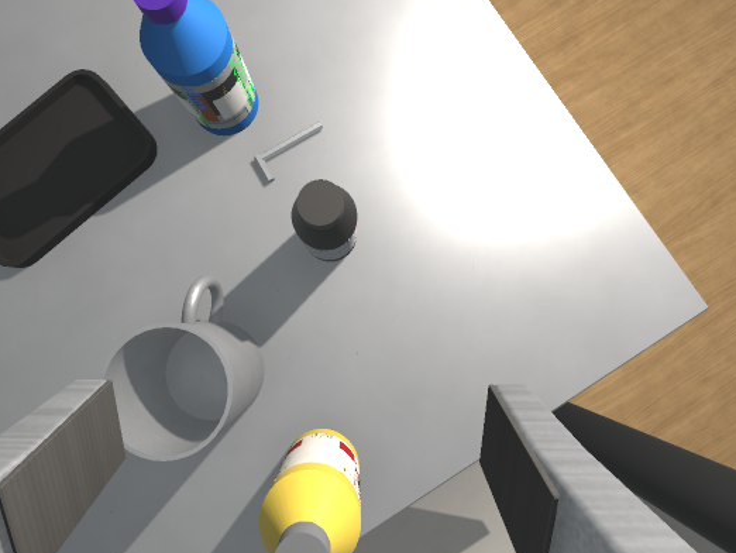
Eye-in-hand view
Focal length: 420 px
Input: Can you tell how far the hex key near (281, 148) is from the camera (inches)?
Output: Roughly 15.1 in from the viewpoint.
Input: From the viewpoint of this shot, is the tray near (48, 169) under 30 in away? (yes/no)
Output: yes
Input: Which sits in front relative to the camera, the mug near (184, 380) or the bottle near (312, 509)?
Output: the bottle
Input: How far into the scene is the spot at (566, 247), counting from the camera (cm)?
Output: About 39.0 cm.
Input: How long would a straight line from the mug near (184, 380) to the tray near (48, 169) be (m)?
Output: It's about 0.231 m.
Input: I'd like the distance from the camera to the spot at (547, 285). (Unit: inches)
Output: 15.2 in, roughly.
